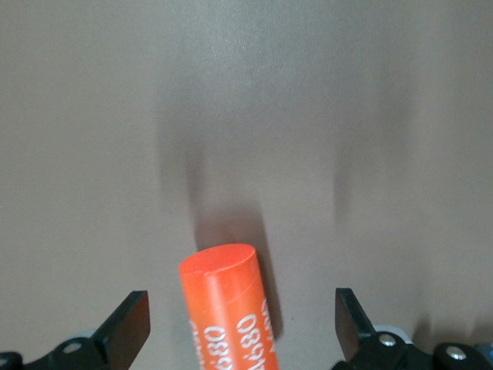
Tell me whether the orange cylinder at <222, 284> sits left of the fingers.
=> Yes
